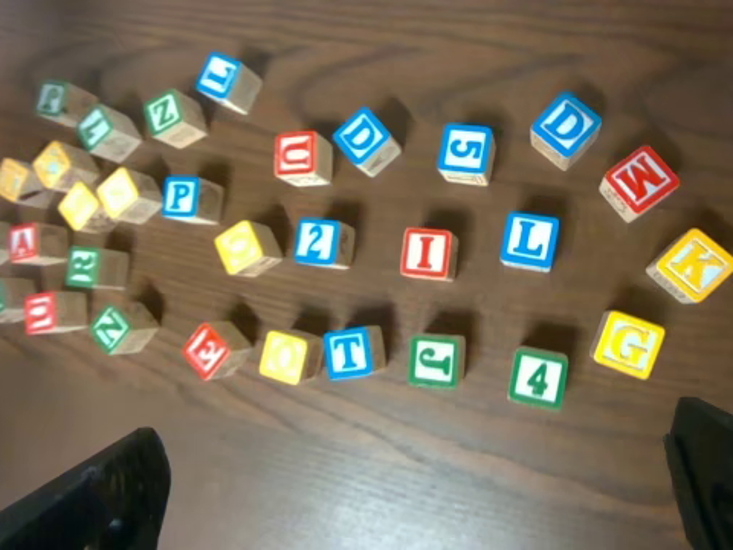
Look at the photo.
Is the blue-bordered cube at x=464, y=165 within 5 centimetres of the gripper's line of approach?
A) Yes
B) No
A) Yes
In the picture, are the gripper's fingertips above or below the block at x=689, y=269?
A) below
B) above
A) below
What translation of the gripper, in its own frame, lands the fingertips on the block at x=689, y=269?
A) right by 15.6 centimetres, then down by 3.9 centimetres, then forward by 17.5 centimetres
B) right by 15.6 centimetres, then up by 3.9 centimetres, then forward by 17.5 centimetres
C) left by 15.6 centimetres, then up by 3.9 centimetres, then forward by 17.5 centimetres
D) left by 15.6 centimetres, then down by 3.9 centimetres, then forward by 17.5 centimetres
A) right by 15.6 centimetres, then down by 3.9 centimetres, then forward by 17.5 centimetres
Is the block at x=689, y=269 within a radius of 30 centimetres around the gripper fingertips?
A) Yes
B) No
A) Yes
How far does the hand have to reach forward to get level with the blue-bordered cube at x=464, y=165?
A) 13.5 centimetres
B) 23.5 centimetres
B) 23.5 centimetres
